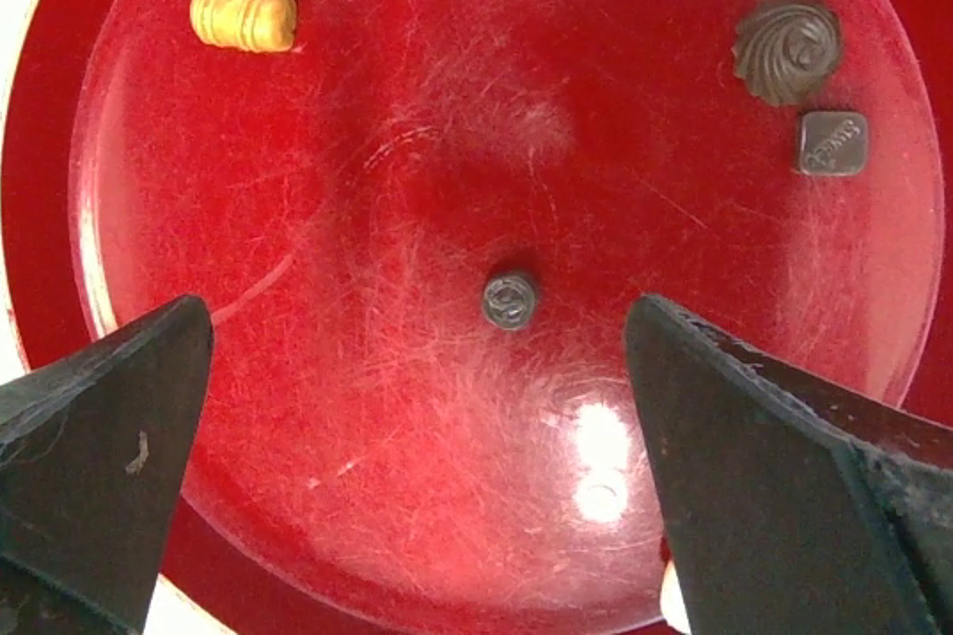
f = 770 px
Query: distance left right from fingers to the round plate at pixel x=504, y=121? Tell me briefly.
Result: Approximately 2.7 cm to the right.
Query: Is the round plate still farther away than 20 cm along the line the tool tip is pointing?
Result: No
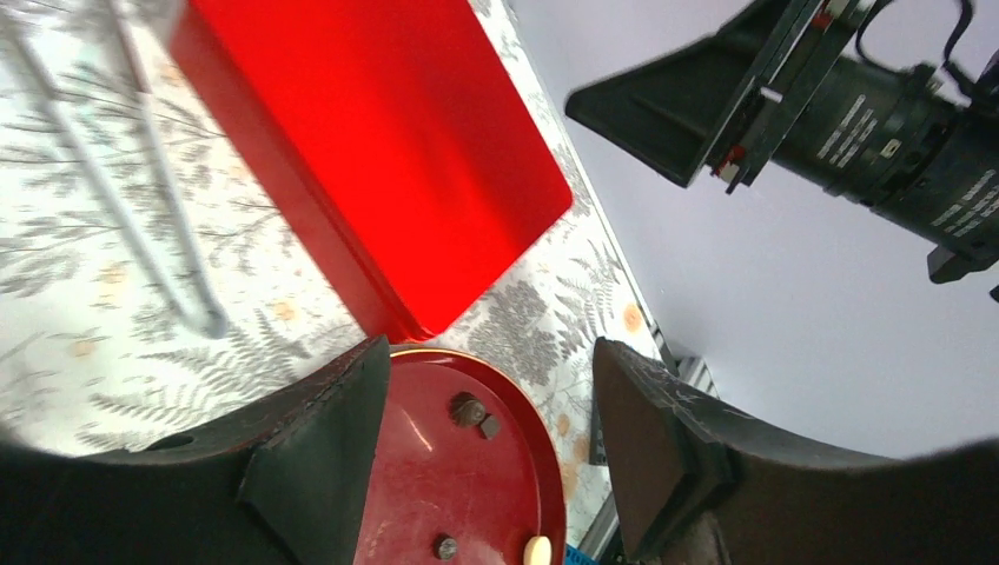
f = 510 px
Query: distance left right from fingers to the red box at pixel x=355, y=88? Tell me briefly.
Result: Approximately 9.1 cm to the left.
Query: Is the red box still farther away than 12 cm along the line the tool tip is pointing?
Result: Yes
